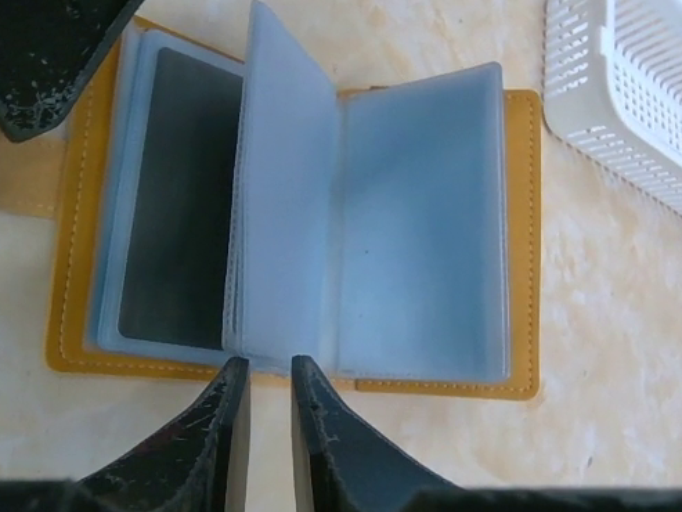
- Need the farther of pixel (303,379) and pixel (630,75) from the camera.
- Pixel (630,75).
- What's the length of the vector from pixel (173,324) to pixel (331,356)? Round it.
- About 5 cm.
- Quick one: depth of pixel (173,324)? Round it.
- About 16 cm.
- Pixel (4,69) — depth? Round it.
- About 11 cm.
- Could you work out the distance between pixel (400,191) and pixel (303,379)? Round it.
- About 8 cm.
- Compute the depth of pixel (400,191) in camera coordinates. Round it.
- About 19 cm.
